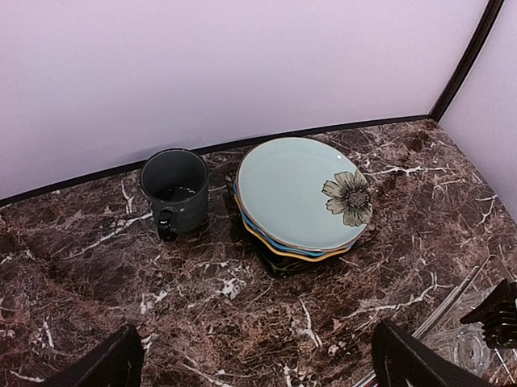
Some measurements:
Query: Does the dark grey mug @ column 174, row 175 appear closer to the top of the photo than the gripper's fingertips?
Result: Yes.
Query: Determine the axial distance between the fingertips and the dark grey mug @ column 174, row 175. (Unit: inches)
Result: The remaining forward travel before the fingers are even with the dark grey mug @ column 174, row 175 is 12.3 inches.
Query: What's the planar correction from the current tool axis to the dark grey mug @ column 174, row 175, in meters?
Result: To line the gripper up with the dark grey mug @ column 174, row 175 in its own frame, it should move 0.118 meters to the left and 0.049 meters down.
